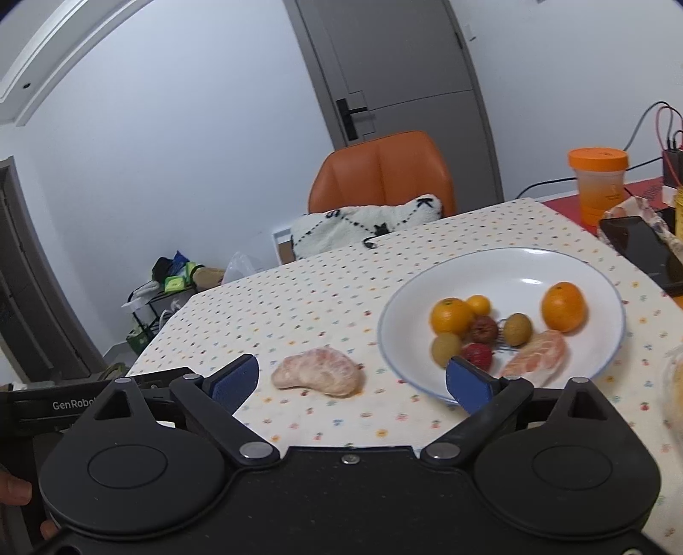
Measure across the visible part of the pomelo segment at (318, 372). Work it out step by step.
Actual size ≈ 4.2 cm
Edges: (316, 391), (322, 346)
Apparent size = √((322 − 316)² + (391 − 346)²) = 45 px
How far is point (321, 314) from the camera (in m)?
0.39
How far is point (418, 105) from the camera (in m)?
1.50
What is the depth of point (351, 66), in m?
1.41
